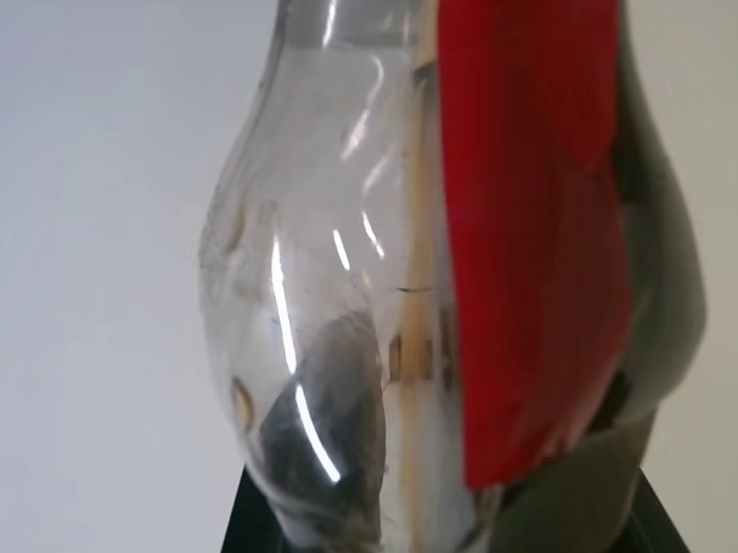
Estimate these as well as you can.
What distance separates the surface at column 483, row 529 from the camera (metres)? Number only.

0.085

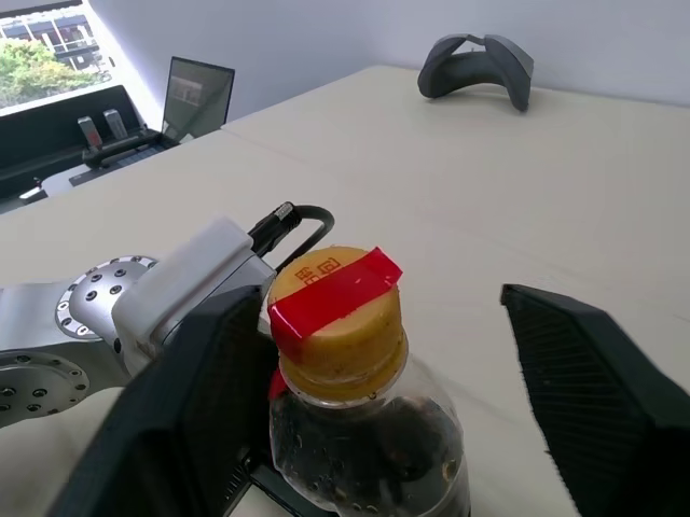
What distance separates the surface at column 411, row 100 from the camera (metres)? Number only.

0.702

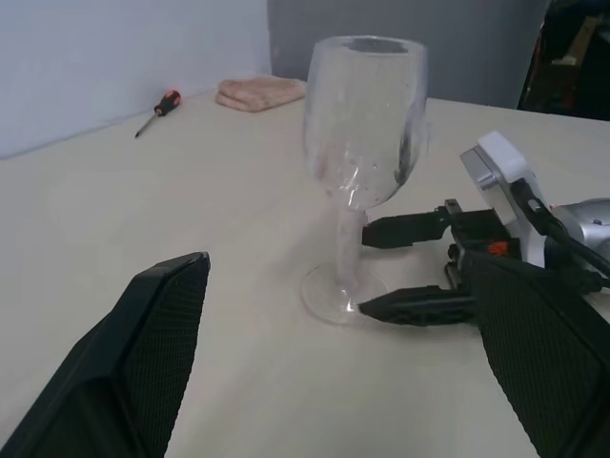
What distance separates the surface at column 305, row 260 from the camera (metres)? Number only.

0.333

